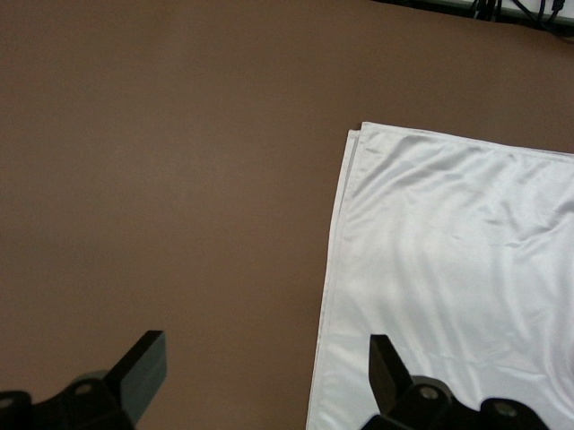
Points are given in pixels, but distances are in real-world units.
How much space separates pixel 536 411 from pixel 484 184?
1.219 feet

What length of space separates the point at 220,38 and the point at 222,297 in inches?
16.16

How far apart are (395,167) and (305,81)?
0.644 feet

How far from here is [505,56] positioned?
1.773ft

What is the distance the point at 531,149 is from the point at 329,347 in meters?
0.446

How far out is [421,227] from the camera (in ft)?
1.792

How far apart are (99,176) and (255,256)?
280 millimetres

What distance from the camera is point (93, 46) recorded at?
0.547 metres

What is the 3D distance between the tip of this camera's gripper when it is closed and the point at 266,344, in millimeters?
415

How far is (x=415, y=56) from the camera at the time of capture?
54.2 cm

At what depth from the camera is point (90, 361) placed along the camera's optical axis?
555mm

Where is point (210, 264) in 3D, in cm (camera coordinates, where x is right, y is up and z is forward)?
(-12.6, -7.3, 55.2)

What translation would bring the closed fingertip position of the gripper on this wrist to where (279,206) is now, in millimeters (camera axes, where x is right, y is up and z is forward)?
(-6, 82, 385)

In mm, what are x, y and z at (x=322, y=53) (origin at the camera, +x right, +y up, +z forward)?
(51, 260, 544)

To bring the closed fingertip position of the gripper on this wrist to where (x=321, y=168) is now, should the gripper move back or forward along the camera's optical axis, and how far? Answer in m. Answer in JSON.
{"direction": "forward", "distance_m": 0.383}

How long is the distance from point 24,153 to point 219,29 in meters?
0.369

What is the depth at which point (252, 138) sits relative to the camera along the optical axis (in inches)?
21.58

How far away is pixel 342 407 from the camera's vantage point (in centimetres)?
55.5

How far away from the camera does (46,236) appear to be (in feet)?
1.814

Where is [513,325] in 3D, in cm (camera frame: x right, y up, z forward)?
(35.6, -17.0, 54.8)

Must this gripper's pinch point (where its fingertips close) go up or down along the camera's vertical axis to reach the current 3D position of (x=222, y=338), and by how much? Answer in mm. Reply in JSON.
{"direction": "down", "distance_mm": 129}

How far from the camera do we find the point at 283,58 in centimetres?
54.5
